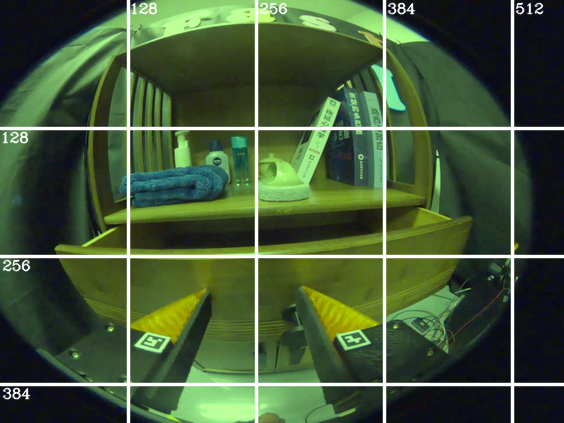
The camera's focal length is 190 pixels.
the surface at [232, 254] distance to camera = 13.2 cm
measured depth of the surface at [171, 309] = 9.3 cm
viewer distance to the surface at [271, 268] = 13.7 cm
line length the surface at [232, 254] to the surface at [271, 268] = 3.1 cm
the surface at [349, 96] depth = 33.7 cm
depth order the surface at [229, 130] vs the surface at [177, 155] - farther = the surface at [229, 130]
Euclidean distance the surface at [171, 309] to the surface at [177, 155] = 46.5 cm
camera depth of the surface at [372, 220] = 40.9 cm
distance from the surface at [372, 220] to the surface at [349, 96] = 32.7 cm
